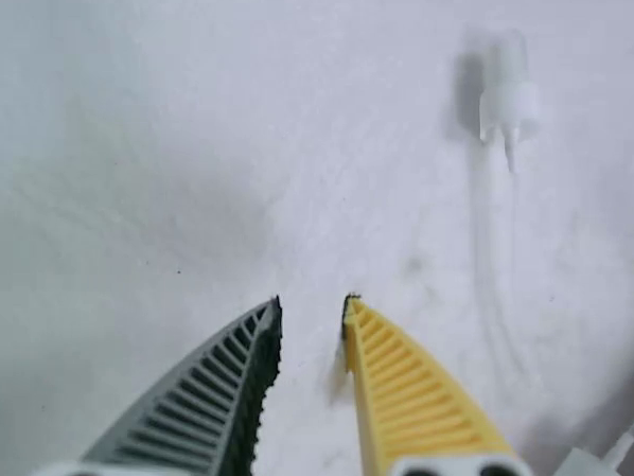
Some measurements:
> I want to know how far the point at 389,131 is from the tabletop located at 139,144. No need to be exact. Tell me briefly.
Straight line: 107 mm.
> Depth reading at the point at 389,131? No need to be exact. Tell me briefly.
213 mm or so.
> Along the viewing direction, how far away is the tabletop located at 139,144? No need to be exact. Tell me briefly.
The depth is 199 mm.
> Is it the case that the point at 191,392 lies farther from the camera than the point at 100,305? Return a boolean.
false
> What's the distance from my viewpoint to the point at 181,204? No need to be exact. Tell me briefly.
196 mm, roughly.
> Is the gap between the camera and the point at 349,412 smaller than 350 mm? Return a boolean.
true
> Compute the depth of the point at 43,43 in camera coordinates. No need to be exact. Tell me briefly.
Roughly 204 mm from the viewpoint.
